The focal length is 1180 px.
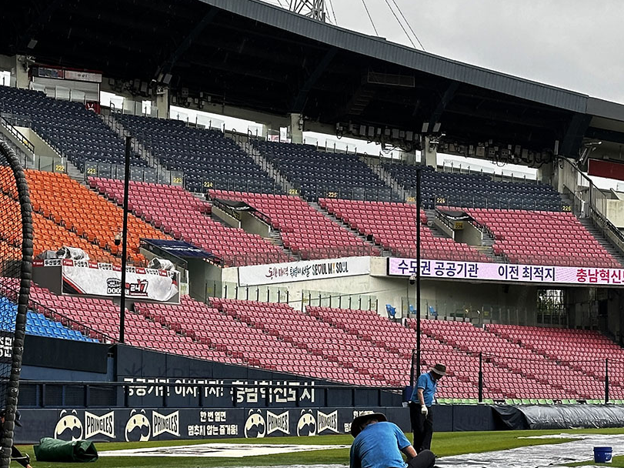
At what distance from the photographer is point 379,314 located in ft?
158

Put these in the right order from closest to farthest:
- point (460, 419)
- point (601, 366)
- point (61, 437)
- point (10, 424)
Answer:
point (10, 424) → point (61, 437) → point (460, 419) → point (601, 366)

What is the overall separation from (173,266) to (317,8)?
21.2 meters

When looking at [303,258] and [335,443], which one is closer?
[335,443]

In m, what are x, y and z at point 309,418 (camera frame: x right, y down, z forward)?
(-0.06, 4.94, 31.68)

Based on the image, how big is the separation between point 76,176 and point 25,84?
7.61 metres

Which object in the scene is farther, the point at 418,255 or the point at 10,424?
the point at 418,255

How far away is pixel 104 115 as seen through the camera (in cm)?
5430

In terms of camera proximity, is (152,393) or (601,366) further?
(601,366)

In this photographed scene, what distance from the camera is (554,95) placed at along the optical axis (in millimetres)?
58558

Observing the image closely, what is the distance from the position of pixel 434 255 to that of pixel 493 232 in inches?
202

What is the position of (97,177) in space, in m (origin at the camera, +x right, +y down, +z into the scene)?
(-8.70, -2.29, 48.32)

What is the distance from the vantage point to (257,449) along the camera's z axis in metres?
23.4

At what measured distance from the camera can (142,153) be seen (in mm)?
52396

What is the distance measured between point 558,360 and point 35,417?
91.6ft

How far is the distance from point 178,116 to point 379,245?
12993 millimetres

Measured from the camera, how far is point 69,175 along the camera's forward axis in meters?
47.6

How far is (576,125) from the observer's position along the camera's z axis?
60.7 meters

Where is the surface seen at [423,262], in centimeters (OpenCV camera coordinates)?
(465, 117, 4918)

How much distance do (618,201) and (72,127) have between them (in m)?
26.4

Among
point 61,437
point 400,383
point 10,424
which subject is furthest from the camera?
point 400,383

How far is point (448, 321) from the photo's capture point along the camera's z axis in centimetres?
4946

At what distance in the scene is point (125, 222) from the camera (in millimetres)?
30701
